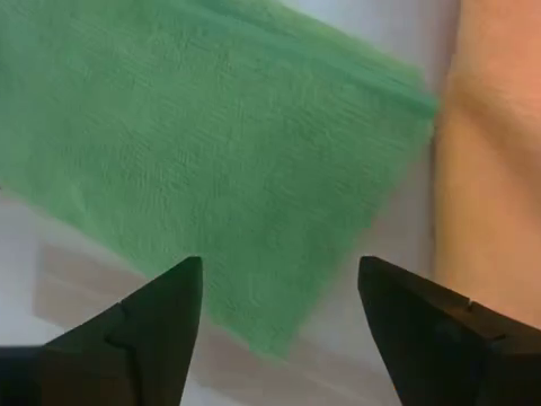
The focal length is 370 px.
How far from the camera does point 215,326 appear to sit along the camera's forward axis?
146mm

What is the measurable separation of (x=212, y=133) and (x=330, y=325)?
83 millimetres

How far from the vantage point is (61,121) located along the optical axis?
14.4cm

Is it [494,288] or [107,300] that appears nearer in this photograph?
[494,288]

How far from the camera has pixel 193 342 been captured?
92mm

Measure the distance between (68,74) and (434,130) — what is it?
0.138 meters

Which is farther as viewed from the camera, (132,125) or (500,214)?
(132,125)

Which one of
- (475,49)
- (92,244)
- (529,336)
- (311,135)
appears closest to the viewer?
(529,336)

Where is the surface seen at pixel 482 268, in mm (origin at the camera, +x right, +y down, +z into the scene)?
(64, 20, 114)

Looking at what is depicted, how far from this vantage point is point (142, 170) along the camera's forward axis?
0.141 metres

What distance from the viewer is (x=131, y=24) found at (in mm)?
132

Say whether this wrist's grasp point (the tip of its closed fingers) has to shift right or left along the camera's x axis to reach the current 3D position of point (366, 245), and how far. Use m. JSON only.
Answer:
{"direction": "right", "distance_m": 0.030}

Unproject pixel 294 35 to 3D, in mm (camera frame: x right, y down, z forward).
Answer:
(8, -56, 123)

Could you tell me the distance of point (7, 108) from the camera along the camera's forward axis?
14.8 cm

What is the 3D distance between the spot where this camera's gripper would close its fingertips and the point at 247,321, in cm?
4.5

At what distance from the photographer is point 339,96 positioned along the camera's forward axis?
0.123m

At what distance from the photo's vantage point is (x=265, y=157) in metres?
0.131

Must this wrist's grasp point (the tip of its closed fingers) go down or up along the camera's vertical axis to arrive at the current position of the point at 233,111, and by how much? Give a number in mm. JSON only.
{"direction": "up", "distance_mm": 52}

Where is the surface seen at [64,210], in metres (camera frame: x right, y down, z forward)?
(-0.089, 0.003, 0.151)

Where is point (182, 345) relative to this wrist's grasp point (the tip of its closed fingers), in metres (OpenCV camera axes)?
(-0.023, 0.014, -0.028)

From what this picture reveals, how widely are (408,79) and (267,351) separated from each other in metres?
0.110

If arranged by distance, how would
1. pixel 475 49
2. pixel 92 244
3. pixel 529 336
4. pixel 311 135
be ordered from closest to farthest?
pixel 529 336 < pixel 475 49 < pixel 311 135 < pixel 92 244

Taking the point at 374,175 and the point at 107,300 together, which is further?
the point at 107,300

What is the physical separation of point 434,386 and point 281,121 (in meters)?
0.089

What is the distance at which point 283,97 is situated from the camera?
12.7 centimetres

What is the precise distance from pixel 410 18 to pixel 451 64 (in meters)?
0.019

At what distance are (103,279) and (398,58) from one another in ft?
0.465
